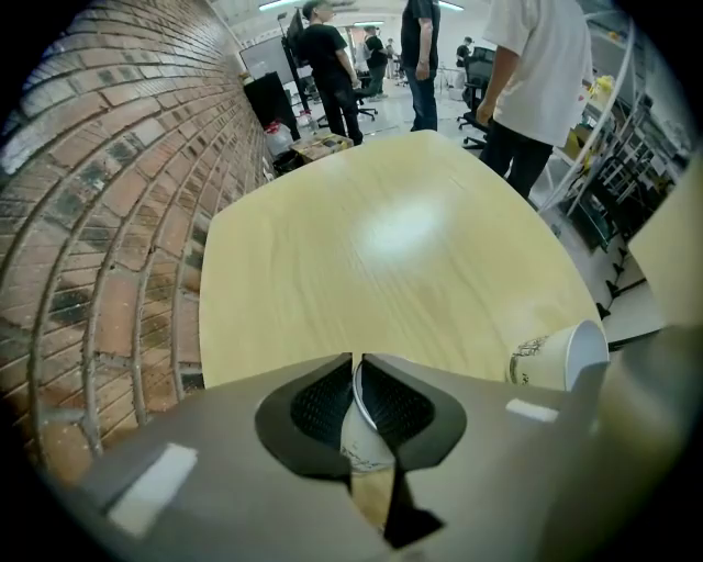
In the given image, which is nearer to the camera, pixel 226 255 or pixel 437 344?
pixel 437 344

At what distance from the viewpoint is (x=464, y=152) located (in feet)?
0.880

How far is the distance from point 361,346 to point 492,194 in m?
0.309

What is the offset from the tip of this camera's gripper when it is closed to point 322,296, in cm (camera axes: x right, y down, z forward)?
(-4.6, -2.7, 8.4)

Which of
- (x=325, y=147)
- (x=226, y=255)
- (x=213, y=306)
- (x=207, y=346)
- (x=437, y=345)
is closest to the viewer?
(x=437, y=345)

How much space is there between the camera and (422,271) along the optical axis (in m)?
0.185

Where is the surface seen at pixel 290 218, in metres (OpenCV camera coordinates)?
(-0.106, -0.093, 0.258)

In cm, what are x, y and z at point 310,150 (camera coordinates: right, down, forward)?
(-38.6, -108.2, 122.6)

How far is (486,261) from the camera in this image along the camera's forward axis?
0.573 ft

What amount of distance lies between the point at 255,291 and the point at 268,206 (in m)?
0.172

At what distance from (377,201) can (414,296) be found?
0.154 metres

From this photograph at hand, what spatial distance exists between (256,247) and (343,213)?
5.98 inches

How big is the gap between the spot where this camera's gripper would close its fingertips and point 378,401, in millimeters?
34

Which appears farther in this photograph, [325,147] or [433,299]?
[325,147]

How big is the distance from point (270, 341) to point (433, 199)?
29.9 cm

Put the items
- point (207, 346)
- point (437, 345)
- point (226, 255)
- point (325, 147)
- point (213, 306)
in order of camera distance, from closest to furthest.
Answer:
point (437, 345) < point (207, 346) < point (213, 306) < point (226, 255) < point (325, 147)

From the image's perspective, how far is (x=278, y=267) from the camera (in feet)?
0.732

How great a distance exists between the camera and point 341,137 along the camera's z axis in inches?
48.61

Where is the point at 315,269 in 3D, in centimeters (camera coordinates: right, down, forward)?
(-5.0, -0.7, 21.0)

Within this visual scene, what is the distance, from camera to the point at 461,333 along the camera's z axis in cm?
15.1

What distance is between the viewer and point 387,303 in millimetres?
178

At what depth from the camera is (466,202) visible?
214 mm

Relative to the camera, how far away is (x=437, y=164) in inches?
10.18

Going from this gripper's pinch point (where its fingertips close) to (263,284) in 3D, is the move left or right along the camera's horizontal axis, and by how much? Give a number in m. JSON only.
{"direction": "left", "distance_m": 0.137}

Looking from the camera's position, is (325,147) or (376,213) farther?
(325,147)

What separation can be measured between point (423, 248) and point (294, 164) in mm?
1607

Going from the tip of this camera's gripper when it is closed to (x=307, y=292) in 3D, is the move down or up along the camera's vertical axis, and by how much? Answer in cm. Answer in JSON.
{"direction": "up", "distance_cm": 3.1}
